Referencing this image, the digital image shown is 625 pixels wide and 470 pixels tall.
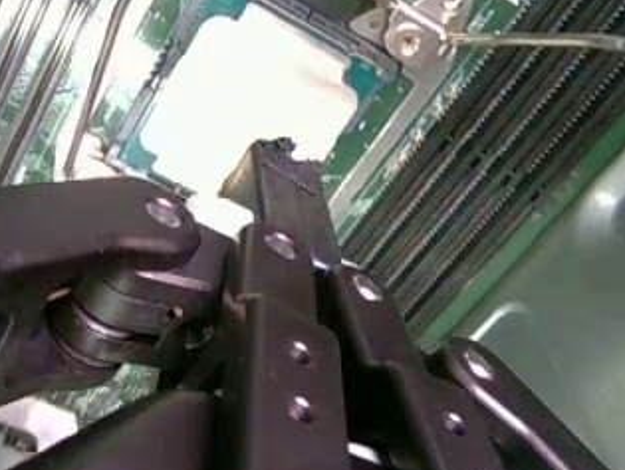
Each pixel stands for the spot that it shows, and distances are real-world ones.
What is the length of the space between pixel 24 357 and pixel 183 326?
2.3 centimetres

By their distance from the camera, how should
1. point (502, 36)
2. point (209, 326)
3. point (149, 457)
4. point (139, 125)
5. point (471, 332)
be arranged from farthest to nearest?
point (471, 332) → point (139, 125) → point (502, 36) → point (209, 326) → point (149, 457)

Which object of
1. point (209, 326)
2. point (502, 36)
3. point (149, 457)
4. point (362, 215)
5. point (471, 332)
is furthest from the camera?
point (471, 332)

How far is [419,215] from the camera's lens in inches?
8.50

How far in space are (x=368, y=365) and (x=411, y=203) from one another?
11.5 centimetres

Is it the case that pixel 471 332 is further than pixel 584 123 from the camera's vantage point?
Yes

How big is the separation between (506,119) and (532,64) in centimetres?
1.4

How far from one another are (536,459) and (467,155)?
109 mm

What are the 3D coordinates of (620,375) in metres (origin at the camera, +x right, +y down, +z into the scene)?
(0.069, 0.032, 0.188)

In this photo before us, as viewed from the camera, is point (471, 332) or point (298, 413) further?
point (471, 332)

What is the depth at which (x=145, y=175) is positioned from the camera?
0.199 meters

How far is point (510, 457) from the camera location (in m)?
0.112

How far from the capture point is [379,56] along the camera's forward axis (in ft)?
0.624

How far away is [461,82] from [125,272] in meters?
0.122

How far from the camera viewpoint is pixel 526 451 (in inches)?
4.37

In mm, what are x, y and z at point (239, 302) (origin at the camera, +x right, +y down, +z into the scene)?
(-10, 9, 103)

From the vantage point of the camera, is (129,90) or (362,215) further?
(362,215)

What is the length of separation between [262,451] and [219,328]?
0.035 m

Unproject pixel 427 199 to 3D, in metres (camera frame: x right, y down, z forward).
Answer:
(0.030, -0.009, 0.215)

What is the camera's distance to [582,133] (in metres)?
0.208

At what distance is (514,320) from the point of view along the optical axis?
8.91 inches

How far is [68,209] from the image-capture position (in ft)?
0.330

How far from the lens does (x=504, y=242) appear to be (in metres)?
0.226
